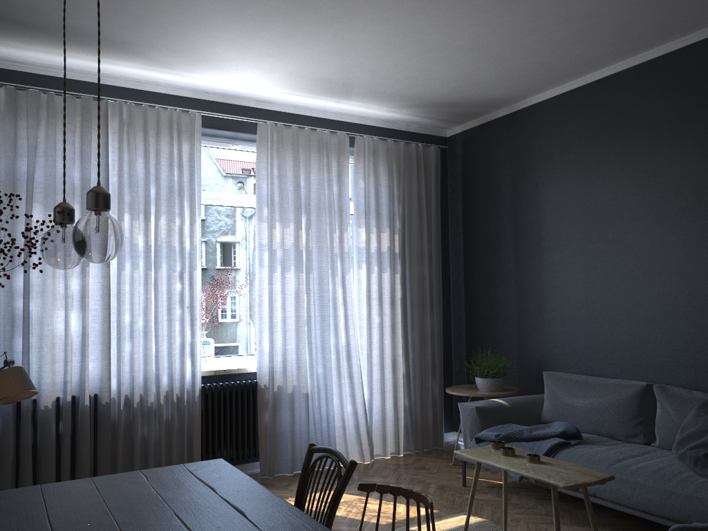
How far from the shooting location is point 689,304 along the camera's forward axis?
391cm

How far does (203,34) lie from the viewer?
3787 millimetres

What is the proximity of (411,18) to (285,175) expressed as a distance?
1712 mm

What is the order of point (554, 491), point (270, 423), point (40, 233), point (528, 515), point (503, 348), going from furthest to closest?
1. point (503, 348)
2. point (270, 423)
3. point (40, 233)
4. point (528, 515)
5. point (554, 491)

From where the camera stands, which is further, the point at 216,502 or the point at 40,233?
the point at 40,233

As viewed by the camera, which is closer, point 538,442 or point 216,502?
point 216,502

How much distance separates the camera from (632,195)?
168 inches

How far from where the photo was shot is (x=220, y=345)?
197 inches

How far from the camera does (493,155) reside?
18.0 feet

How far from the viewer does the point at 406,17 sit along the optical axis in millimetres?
3602

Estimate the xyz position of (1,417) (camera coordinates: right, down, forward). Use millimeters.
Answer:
(-2219, 898, 3861)

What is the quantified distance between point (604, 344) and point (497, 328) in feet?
3.62

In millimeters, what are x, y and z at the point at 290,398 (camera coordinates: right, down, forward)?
(-502, 968, 4812)

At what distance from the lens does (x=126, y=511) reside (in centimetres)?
181

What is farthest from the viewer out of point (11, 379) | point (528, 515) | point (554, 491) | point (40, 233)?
point (40, 233)

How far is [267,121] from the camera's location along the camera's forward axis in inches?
191

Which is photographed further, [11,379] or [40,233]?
[40,233]

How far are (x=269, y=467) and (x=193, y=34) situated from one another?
10.3 ft

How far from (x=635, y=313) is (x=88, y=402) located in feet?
12.4

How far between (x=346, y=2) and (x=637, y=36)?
6.33 feet

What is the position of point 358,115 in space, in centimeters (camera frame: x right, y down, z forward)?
(4, -142, 547)

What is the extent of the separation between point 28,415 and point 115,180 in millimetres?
1651

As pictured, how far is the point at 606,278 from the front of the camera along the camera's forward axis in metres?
4.45
